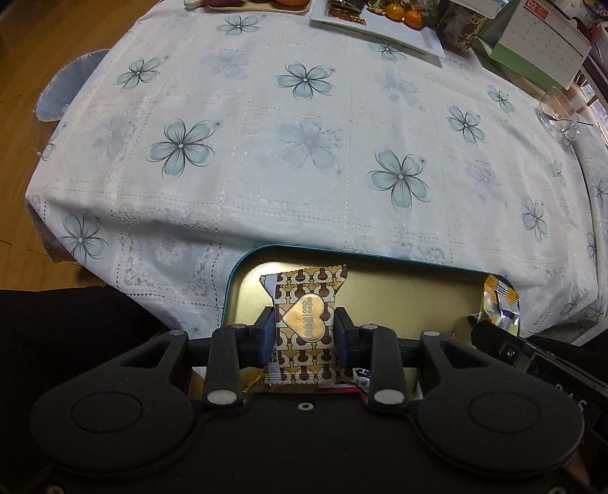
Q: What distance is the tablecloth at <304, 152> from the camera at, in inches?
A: 11.7 inches
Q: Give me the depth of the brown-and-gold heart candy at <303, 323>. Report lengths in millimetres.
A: 145 millimetres
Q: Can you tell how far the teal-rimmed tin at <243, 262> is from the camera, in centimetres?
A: 22.2 centimetres
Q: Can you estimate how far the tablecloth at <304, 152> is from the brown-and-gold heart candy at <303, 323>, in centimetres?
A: 20.8 centimetres
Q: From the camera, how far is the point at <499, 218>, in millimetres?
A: 316 millimetres
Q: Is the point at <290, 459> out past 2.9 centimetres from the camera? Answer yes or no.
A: yes
